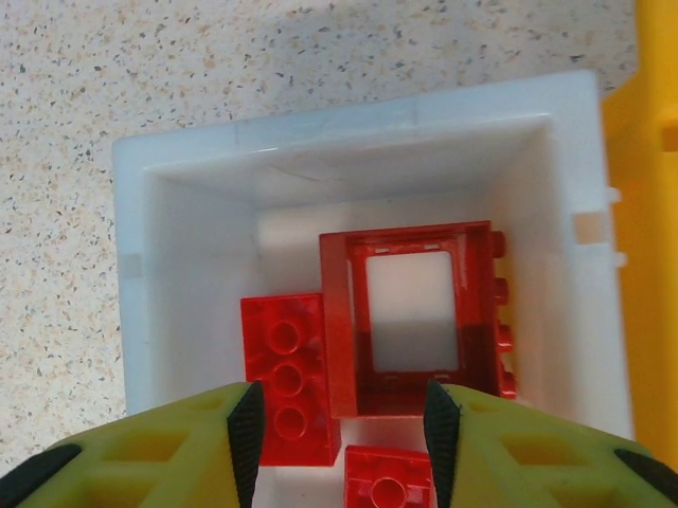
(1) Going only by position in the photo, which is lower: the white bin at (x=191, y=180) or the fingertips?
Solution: The fingertips.
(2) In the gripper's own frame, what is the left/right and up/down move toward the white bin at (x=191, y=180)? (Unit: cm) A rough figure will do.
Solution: Left: 4 centimetres, then up: 4 centimetres.
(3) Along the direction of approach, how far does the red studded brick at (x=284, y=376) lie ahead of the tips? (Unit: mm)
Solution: 47 millimetres.
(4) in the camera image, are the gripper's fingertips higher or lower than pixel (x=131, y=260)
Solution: Lower.
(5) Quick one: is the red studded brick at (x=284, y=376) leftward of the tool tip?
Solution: Yes.
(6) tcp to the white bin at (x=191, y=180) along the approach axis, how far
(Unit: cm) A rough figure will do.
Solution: 5 centimetres.
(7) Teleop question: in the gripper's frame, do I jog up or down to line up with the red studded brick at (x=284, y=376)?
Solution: Down.
